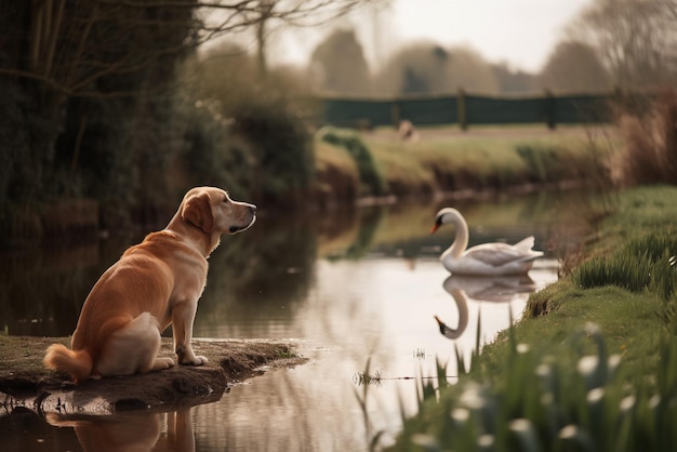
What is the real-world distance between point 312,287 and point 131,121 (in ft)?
30.5

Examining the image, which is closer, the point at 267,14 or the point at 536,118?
the point at 267,14

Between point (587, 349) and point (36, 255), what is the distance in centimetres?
1397

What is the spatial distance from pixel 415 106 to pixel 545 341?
5803cm

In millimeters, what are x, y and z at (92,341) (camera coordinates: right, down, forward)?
(-1571, 735, 8531)

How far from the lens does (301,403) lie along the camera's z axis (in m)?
8.64

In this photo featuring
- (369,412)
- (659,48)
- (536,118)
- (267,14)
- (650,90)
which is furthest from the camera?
(536,118)

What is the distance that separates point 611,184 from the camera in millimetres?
20688

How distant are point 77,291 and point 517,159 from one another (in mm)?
32321

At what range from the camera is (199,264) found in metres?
9.20

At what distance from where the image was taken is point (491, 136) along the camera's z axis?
183 feet

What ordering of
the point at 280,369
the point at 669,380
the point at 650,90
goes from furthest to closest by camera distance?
the point at 650,90
the point at 280,369
the point at 669,380

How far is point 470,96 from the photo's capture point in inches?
2478

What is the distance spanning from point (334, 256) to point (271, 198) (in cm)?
1215

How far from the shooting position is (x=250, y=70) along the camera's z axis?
32.4m

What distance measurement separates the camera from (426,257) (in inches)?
773

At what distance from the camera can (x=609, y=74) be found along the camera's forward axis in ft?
101

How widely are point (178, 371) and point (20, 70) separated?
13.0m

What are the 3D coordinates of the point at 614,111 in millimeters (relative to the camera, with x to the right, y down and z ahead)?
(4713, -1946, 22797)

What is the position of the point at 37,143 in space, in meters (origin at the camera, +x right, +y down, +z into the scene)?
(-4.95, -1.36, 21.98)

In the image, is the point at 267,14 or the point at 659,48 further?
the point at 659,48

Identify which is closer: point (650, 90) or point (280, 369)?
point (280, 369)

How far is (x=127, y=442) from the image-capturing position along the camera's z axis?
757 centimetres
